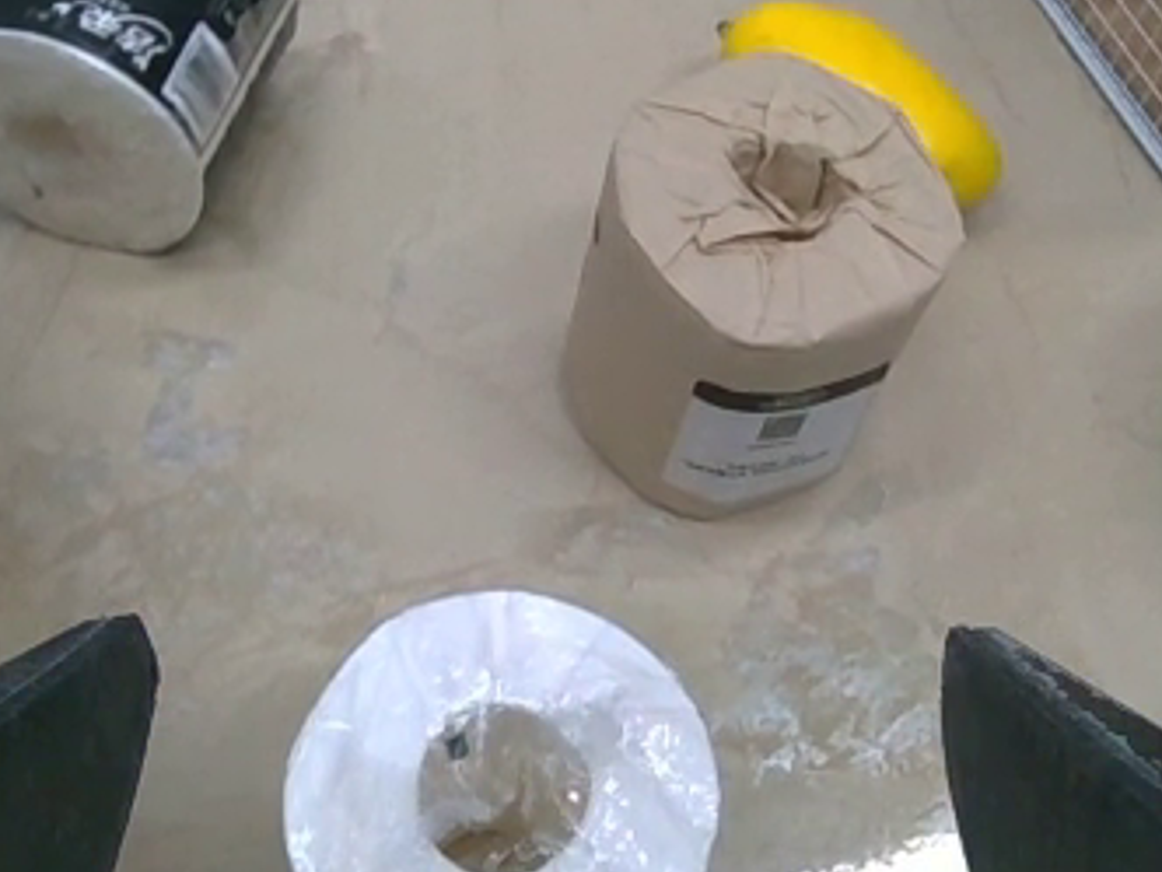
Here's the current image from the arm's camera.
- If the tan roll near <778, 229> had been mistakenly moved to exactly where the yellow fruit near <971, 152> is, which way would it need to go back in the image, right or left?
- Left.
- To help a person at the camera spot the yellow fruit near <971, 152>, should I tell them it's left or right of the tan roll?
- Right.
